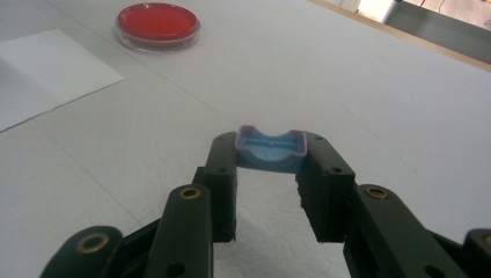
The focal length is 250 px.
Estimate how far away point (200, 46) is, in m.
0.250
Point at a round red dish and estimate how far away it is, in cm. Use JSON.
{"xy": [159, 26], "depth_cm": 24.2}
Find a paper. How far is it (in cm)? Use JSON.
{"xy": [51, 72], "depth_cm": 19.2}
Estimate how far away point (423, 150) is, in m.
0.199
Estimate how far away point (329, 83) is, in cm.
24.1
